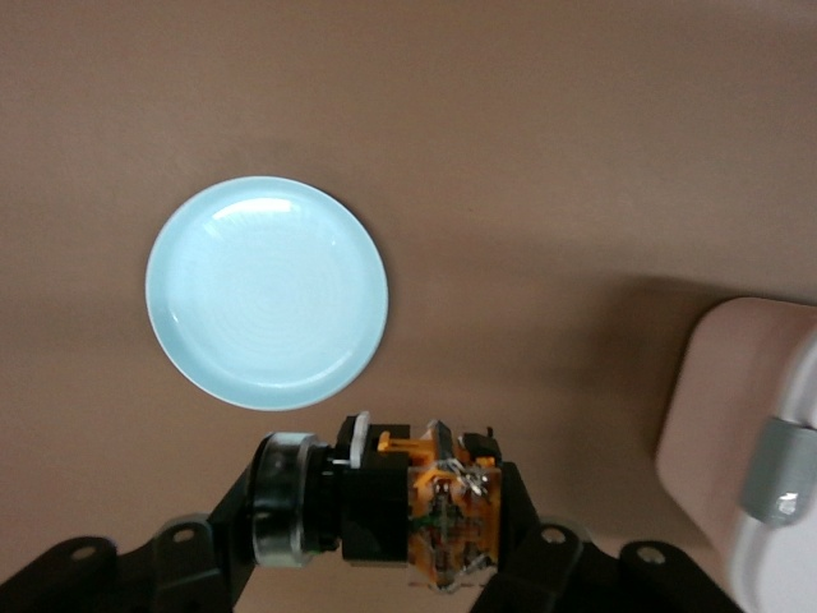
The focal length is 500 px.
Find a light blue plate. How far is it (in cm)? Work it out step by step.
Location: (264, 286)
Endpoints: (146, 293), (387, 293)
Size in pixels = 387 - 146 = 241 px
Actual size ~ 18.6 cm
Distance from the camera = focal length * actual size / size in pixels = 500 * 18.6 / 241 = 38.6 cm
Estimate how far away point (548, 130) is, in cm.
39.7
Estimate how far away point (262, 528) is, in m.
0.128
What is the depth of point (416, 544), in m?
0.128
